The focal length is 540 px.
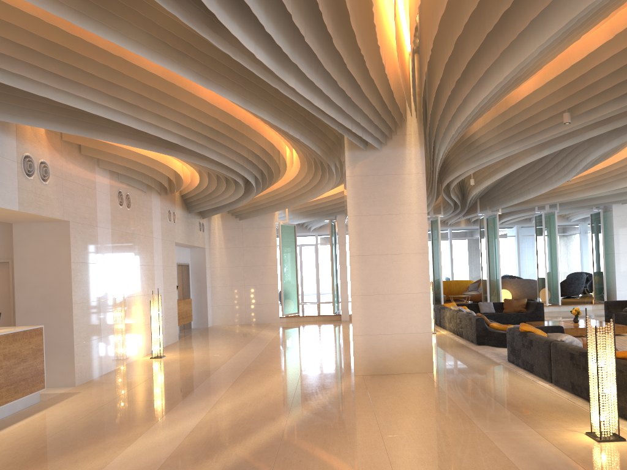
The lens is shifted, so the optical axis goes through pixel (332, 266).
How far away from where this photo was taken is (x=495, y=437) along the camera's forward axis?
5161mm

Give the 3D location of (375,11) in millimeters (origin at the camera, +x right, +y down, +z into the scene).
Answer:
(415, -2444, 5201)

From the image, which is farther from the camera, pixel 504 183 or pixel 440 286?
pixel 440 286

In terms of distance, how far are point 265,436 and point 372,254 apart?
12.5 feet

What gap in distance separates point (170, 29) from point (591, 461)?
199 inches

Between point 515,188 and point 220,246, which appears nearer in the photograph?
point 515,188

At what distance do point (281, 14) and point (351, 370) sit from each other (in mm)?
5806

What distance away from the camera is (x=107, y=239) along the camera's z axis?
9943mm

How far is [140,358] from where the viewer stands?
11237 millimetres

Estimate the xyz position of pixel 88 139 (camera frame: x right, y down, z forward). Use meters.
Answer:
(-3.96, -2.06, 8.83)

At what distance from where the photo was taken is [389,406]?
6.51 meters

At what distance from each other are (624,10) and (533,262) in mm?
21660

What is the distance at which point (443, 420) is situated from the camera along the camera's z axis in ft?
19.0

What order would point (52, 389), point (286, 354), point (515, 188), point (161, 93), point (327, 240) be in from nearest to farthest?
point (161, 93) < point (52, 389) < point (286, 354) < point (515, 188) < point (327, 240)

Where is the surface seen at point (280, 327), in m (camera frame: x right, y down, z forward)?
(-1.58, 1.88, 16.63)

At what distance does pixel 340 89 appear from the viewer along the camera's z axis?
6.43 meters

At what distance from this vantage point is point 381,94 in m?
6.81

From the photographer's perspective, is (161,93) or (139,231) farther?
(139,231)

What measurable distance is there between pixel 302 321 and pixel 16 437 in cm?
1278

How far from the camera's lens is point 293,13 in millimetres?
4372

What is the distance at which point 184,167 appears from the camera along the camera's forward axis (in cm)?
1411

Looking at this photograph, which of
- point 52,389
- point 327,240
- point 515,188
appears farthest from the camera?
point 327,240

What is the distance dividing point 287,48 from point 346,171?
376 cm
